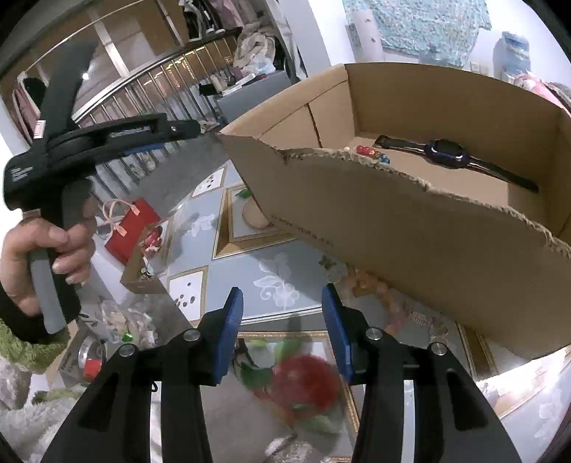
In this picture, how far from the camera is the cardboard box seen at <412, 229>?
0.105 m.
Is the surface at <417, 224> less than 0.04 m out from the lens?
No.
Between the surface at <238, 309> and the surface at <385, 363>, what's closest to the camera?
The surface at <385, 363>.
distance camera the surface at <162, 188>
1.656 m.
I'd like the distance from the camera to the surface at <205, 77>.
2.051 m.
